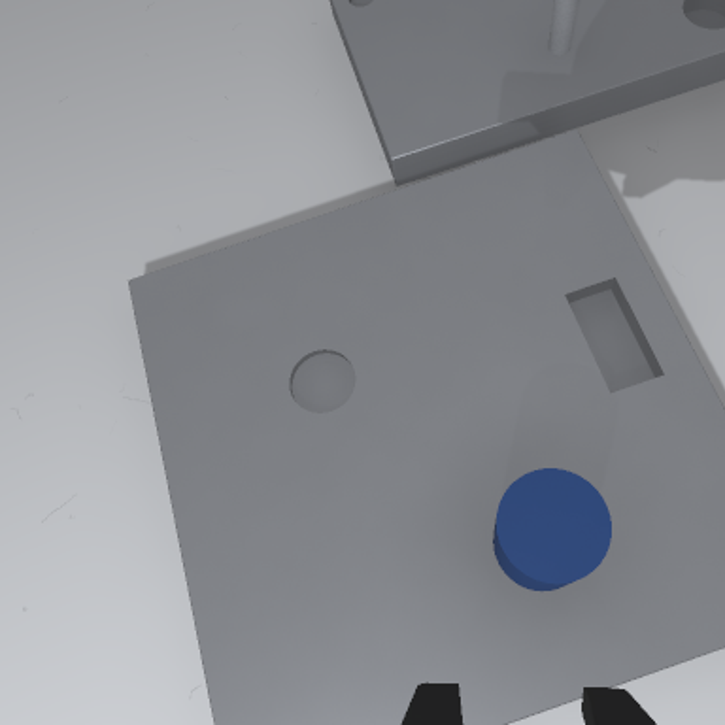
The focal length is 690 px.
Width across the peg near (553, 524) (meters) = 0.032 m
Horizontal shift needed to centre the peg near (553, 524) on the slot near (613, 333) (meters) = 0.083 m
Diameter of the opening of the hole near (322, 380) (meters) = 0.026 m
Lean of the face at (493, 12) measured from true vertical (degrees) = 90°
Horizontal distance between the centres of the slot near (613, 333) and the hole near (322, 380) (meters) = 0.111 m
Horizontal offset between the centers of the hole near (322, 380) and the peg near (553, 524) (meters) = 0.099 m
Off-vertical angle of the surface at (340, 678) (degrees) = 90°
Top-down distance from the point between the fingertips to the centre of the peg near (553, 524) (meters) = 0.039 m
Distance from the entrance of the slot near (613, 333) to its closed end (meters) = 0.010 m
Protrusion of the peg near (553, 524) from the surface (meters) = 0.047 m
